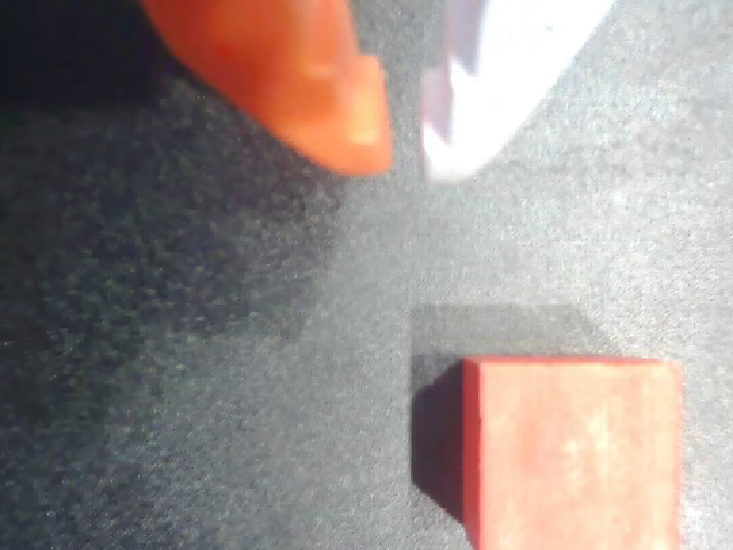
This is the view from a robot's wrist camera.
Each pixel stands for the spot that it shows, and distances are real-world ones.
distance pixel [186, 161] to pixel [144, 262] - 1.3 inches
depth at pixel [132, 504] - 10.4 inches
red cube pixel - [572, 465]
